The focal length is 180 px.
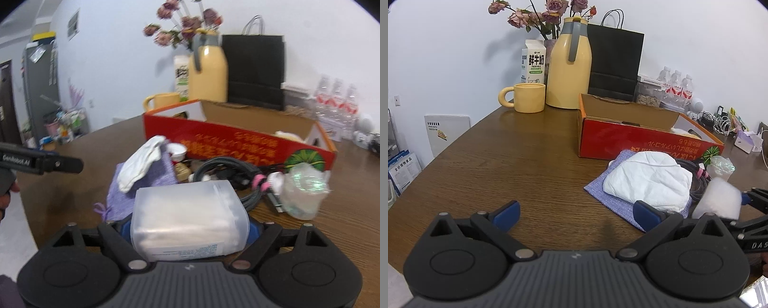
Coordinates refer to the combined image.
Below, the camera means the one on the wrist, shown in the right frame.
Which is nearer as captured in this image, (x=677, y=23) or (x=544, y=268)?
(x=544, y=268)

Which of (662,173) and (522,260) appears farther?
(662,173)

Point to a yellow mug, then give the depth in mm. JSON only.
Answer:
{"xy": [527, 97], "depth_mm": 463}

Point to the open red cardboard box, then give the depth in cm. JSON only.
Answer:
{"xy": [625, 144], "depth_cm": 29.0}

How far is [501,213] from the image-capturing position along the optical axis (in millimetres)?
105

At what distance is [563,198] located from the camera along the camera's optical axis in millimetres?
220

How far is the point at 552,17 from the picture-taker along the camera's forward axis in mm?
449

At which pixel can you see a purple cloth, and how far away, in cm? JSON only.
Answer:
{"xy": [611, 198], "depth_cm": 22.3}

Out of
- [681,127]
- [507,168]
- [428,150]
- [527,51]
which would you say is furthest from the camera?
[428,150]

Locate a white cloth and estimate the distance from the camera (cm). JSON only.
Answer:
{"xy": [646, 180], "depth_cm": 20.9}

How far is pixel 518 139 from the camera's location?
342mm

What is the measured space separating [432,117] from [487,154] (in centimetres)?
98.2

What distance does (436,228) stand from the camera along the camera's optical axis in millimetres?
66

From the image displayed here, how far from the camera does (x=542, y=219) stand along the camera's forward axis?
7.41 inches

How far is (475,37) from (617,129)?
872 mm

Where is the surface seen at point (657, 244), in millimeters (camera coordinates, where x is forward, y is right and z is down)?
(65, 35, 38)

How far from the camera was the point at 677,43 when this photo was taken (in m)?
0.599

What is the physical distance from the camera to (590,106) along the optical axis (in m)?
0.479

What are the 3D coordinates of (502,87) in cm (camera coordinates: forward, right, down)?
(76.5, -36.6, -35.1)

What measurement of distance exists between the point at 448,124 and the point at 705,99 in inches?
58.03

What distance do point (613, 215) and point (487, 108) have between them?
0.870m
